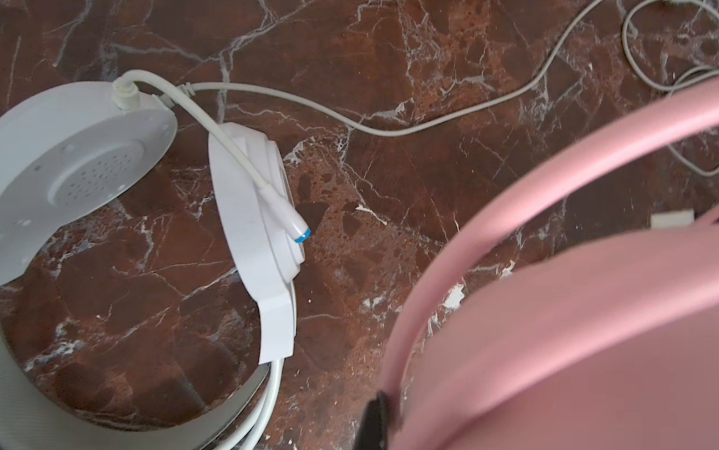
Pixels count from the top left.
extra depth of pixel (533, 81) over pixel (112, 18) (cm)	4.3
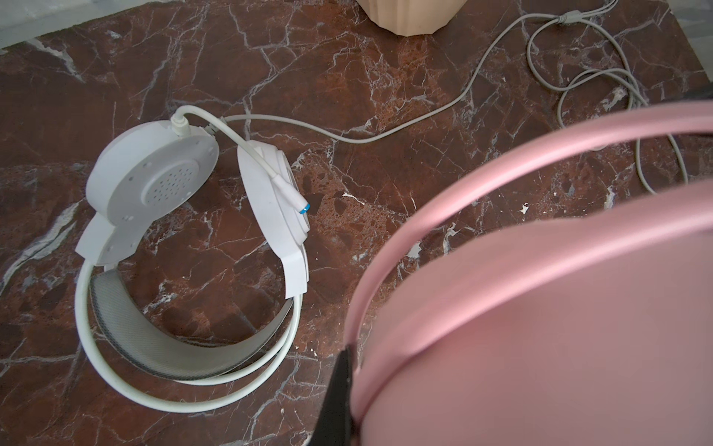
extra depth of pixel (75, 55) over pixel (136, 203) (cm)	6.6
